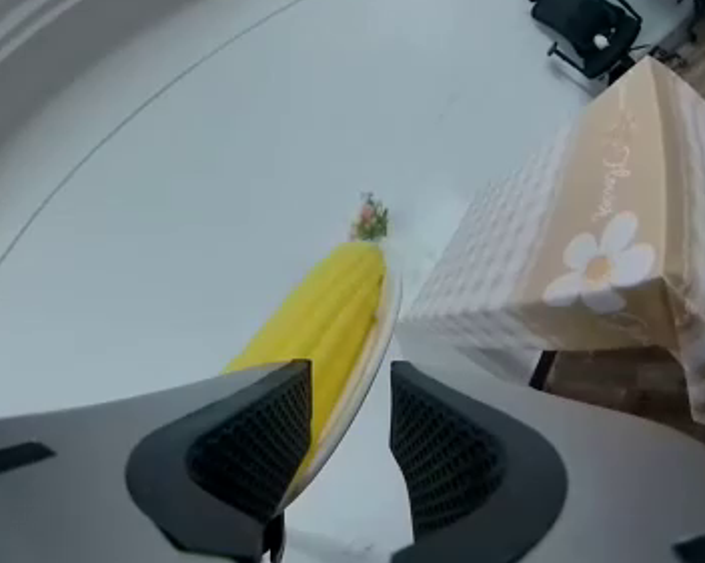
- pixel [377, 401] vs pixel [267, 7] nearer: Pixel [377, 401]
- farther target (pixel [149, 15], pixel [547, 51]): Pixel [547, 51]
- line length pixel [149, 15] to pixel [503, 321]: 218.5 cm
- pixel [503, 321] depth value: 56.4 cm
